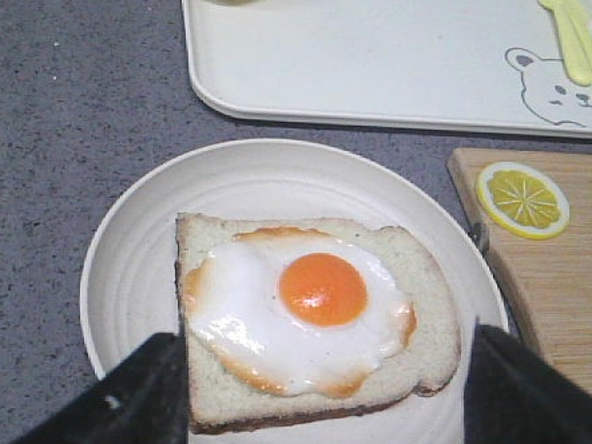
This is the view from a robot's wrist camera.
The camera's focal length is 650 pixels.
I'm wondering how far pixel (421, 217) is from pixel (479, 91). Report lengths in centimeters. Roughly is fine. approx. 17 cm
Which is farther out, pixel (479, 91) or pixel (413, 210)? pixel (479, 91)
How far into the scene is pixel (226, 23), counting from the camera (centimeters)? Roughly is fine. approx. 47 cm
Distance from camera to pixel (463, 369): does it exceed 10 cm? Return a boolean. true
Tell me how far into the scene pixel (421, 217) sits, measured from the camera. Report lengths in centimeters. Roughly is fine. approx. 36 cm
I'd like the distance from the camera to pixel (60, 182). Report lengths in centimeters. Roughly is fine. approx. 35 cm
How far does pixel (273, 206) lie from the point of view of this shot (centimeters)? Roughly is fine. approx. 36 cm
